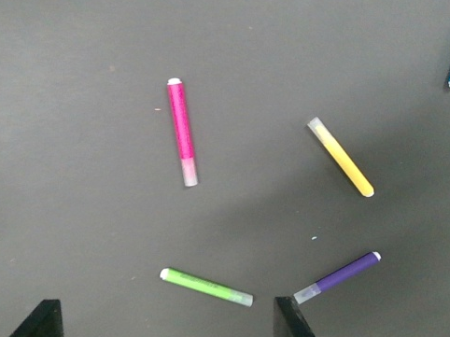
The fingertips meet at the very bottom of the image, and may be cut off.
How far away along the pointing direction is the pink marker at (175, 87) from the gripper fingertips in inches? 11.3 inches.
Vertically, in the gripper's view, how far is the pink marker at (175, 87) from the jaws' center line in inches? Up: 6.1 inches.
